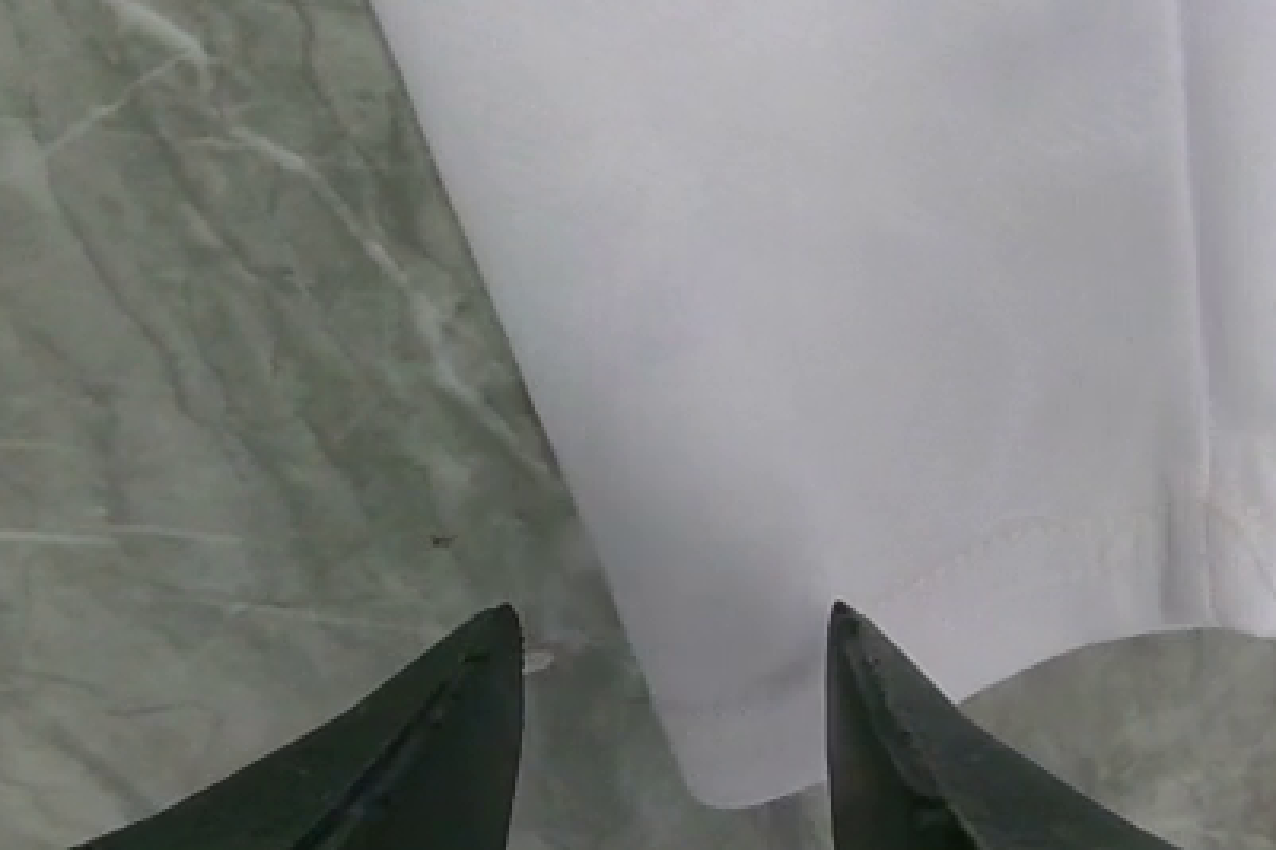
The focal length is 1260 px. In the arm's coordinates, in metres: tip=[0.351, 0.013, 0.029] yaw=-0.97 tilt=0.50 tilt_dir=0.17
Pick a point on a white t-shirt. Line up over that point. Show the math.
White t-shirt: pixel (994, 148)
Where the gripper would land: (643, 571)
Offset right in the picture ~ 0.045 m
Offset up in the picture ~ 0.053 m
Picture right, in the arm's axes = (cos(yaw), sin(yaw)) = (cos(-0.97), sin(-0.97)) = (0.565, -0.825)
Picture up, in the arm's axes = (-sin(yaw), cos(yaw)) = (0.825, 0.565)
Move = offset right * picture right + offset up * picture up = 0.045 * (0.565, -0.825) + 0.053 * (0.825, 0.565) = (0.069, -0.007) m
Goal = tip + move = (0.351, 0.013) + (0.069, -0.007) = (0.420, 0.006) m
Distance to move = sqrt(0.069**2 + (-0.007)**2) = 0.069 m
Lined up already (within 0.02 m)? 0.069 >= 0.02, so no
